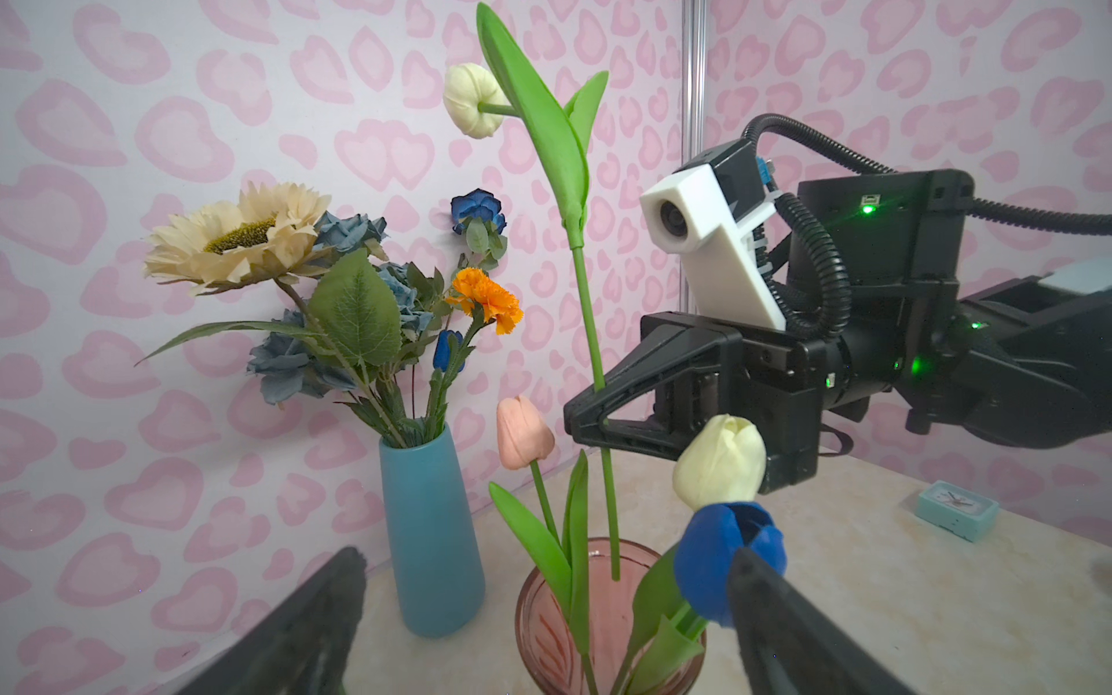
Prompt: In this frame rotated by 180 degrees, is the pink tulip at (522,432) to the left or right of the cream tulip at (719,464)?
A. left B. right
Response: B

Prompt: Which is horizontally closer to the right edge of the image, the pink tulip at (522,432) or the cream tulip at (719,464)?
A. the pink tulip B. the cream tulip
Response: B

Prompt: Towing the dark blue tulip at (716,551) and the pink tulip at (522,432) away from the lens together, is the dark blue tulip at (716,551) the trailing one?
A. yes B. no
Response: A

